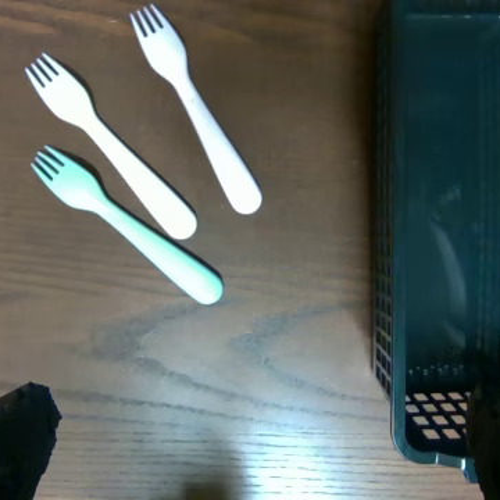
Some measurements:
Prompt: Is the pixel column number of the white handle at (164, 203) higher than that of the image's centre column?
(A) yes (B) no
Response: B

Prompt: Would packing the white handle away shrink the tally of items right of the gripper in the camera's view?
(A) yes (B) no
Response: B

